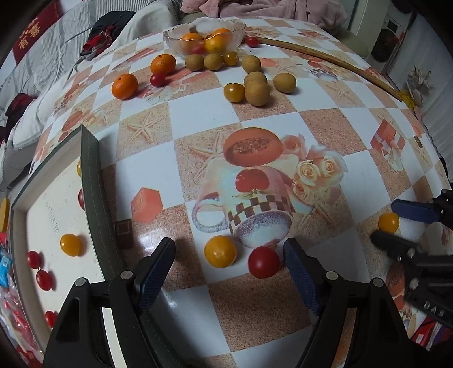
Operator: Estimate the width of the yellow cherry tomato near (219, 251): is it below 50 millimetres? Return a boolean.
Robot: true
Operator: For the yellow cherry tomato near (219, 251) to reach the location of the red cherry tomato near (263, 261), what distances along the camera's left/right, up/down and forward/back are needed? I need it in mm. Positive means left and up and forward.
Robot: [-27, -6, -3]
